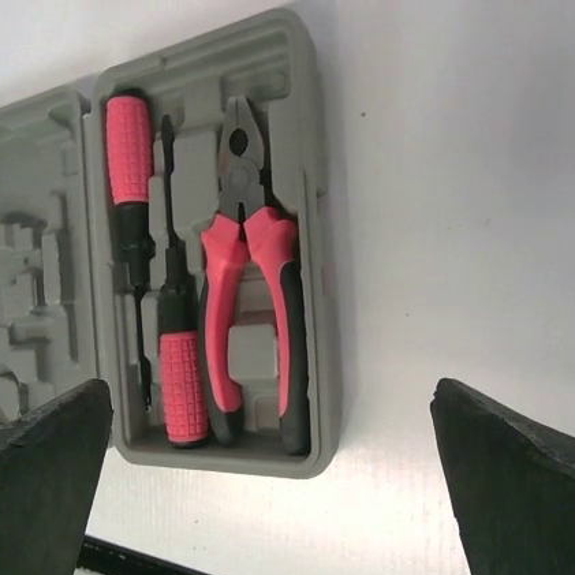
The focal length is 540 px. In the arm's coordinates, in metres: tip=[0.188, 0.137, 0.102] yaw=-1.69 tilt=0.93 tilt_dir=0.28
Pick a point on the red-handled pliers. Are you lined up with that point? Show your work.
Red-handled pliers: at (247, 231)
Where the gripper would land if it went straight down: (372, 352)
Error right in the image ≈ -0.052 m
Error up in the image ≈ 0.052 m
Image right, in the arm's axes = (cos(yaw), sin(yaw)) = (cos(-1.69), sin(-1.69)) = (-0.119, -0.993)
Image up, in the arm's axes = (-sin(yaw), cos(yaw)) = (0.993, -0.119)
Move = error right · image right + error up · image up = -0.052 · (-0.119, -0.993) + 0.052 · (0.993, -0.119) = (0.058, 0.045) m
Target = tip + move = (0.188, 0.137) + (0.058, 0.045) = (0.246, 0.182) m
Length of the move = √(0.058² + 0.045²) = 0.073 m
Lined up (within 0.02 m)? 0.073 ≥ 0.02, so no
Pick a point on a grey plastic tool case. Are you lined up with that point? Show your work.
Grey plastic tool case: at (32, 287)
Where the gripper would land if it went straight down: (372, 352)
Error right in the image ≈ -0.201 m
Error up in the image ≈ 0.028 m
Image right, in the arm's axes = (cos(yaw), sin(yaw)) = (cos(-1.69), sin(-1.69)) = (-0.119, -0.993)
Image up, in the arm's axes = (-sin(yaw), cos(yaw)) = (0.993, -0.119)
Move = error right · image right + error up · image up = -0.201 · (-0.119, -0.993) + 0.028 · (0.993, -0.119) = (0.052, 0.196) m
Target = tip + move = (0.188, 0.137) + (0.052, 0.196) = (0.240, 0.333) m
Length of the move = √(0.052² + 0.196²) = 0.203 m
Lined up (within 0.02 m)? 0.203 ≥ 0.02, so no
